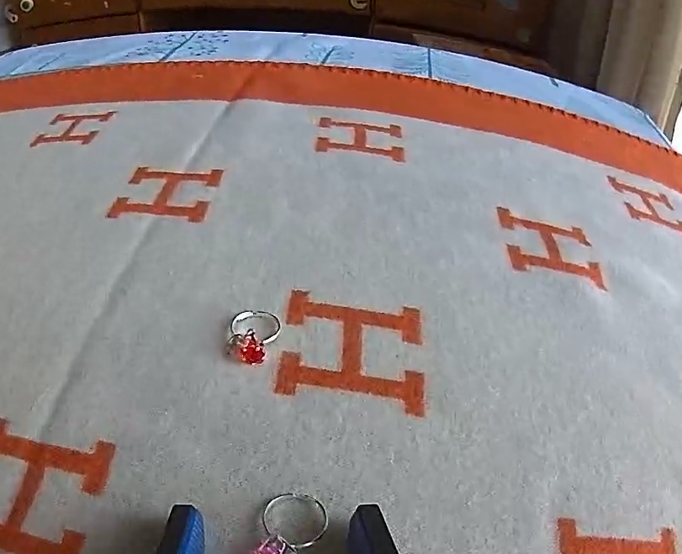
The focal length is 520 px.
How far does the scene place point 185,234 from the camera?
20.2cm

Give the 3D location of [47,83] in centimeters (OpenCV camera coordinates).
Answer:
(-22.4, -17.1, 34.9)

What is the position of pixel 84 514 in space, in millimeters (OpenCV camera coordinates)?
(-68, 61, 113)

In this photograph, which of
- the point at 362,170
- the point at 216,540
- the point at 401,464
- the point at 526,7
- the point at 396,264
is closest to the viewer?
the point at 216,540

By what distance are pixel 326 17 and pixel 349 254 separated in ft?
3.128

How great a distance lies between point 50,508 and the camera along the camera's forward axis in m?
0.113

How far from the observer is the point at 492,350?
0.170 meters

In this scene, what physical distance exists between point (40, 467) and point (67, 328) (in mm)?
55

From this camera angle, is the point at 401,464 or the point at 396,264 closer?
the point at 401,464

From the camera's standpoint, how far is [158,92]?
320 millimetres

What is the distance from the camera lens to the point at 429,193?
23.9cm

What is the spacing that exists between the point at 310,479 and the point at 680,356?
16.3 cm

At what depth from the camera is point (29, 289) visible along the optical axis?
175mm

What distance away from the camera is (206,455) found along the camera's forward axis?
0.431 feet

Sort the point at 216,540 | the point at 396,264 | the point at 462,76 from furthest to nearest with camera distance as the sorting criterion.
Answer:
the point at 462,76 → the point at 396,264 → the point at 216,540

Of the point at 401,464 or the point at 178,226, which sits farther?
the point at 178,226

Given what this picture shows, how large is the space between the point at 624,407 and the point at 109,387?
173 mm

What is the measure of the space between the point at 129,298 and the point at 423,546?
0.422 ft

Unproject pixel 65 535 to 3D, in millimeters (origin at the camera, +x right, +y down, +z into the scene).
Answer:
(-72, 65, 108)

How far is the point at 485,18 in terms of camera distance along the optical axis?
0.918 metres

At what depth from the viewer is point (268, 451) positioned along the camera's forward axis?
134 millimetres

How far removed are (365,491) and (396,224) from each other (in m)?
0.120

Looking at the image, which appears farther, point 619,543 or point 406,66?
point 406,66
